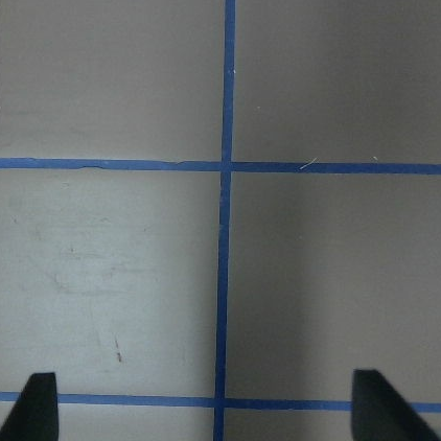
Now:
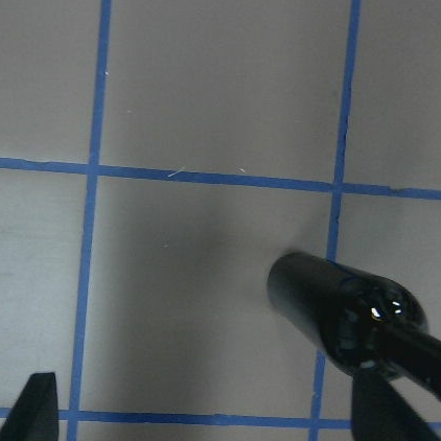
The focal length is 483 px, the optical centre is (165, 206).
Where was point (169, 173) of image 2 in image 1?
[301, 166]
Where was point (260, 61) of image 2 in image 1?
[389, 46]
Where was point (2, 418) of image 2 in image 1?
[152, 406]
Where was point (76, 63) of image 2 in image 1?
[206, 64]
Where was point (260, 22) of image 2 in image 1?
[387, 7]
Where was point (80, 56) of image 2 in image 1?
[210, 57]
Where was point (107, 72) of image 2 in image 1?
[236, 70]
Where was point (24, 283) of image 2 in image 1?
[167, 278]
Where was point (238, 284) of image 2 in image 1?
[376, 271]
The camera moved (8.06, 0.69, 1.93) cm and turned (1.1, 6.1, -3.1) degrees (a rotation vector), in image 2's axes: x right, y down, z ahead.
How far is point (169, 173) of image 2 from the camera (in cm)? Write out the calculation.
In image 1: (301, 166)
Lens distortion: small
Without the rotation = (301, 166) rotated by (-1.1, -6.1, 3.1) degrees = (248, 182)
Shift in x = 248 - 169 = 79 px
Pixels from centre = 248 - 165 = 83 px
Depth = (focal length * move right - pixels from centre * move ahead) / shift = (483 * 8.06 - 83 * 1.93) / 79 = (3892.98 - 160.19) / 79 = 3732.79 / 79 = 47.3 cm
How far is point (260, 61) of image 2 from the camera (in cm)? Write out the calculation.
In image 1: (389, 46)
Lens distortion: small
Without the rotation = (389, 46) rotated by (-1.1, -6.1, 3.1) degrees = (336, 73)
Shift in x = 336 - 260 = 76 px
Pixels from centre = 336 - 165 = 171 px
Depth = (focal length * move right - pixels from centre * move ahead) / shift = (483 * 8.06 - 171 * 1.93) / 76 = (3892.98 - 330.03) / 76 = 3562.95 / 76 = 46.9 cm
